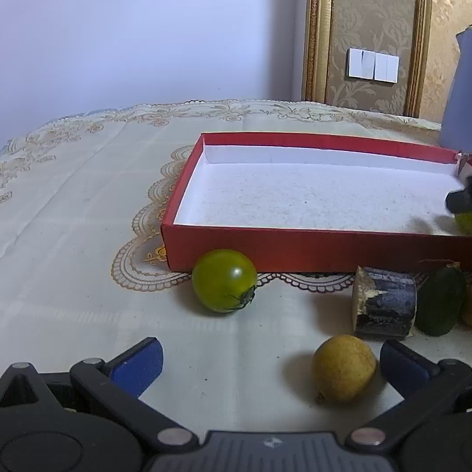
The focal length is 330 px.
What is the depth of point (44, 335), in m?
0.15
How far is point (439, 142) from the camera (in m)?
0.49
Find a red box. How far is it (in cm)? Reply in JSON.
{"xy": [302, 202], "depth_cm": 27.1}
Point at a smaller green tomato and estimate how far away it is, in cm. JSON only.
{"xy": [471, 222], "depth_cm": 23.6}
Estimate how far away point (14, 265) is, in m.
0.19
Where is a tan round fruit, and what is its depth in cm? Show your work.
Position in the image: (343, 364)
Edges: (319, 391), (364, 343)
Size in pixels = √((364 − 319)² + (391 − 343)²) = 66 px
True size ≈ 2.7 cm
Depth = focal length × true size / size in pixels = 330 × 2.7 / 66 = 13.5 cm
